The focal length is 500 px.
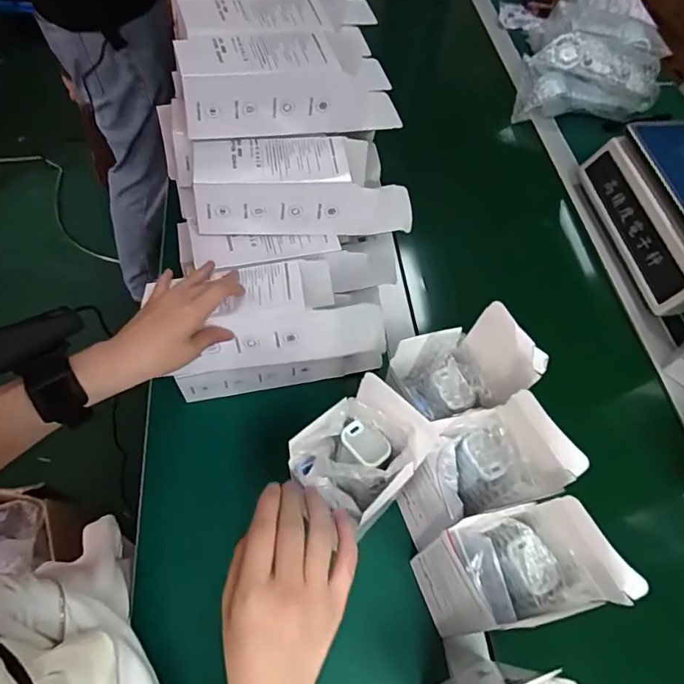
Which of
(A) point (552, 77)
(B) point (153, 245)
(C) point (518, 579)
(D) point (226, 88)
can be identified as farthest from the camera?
(B) point (153, 245)

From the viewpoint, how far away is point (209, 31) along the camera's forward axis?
0.493 metres

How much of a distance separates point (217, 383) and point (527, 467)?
1.107 feet

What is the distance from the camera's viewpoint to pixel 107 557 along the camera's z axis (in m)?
0.496

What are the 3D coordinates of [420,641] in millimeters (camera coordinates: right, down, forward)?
(75, 287, 516)

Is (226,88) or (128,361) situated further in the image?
(226,88)

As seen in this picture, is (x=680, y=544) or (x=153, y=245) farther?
(x=153, y=245)

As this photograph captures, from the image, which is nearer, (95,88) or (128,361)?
(128,361)

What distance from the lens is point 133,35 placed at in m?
0.869

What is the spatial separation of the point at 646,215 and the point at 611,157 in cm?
11.6

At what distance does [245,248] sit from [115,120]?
691 mm

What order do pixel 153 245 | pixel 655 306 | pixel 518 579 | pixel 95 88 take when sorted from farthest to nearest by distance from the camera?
pixel 153 245 > pixel 95 88 > pixel 655 306 > pixel 518 579

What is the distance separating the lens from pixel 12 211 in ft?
5.305

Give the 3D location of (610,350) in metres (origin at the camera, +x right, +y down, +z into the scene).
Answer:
(0.478, 0.011, 0.911)

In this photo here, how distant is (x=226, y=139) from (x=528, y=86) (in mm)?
613

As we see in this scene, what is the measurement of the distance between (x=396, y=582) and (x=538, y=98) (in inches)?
31.27

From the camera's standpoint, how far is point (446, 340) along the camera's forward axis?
1.510 ft

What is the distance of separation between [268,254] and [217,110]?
15.7 cm

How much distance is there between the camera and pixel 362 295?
2.096ft

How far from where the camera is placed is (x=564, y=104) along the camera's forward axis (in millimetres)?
861

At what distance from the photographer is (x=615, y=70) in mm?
838

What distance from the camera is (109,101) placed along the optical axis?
0.982m

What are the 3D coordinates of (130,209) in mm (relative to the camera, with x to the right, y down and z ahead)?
(-527, -333, 1216)
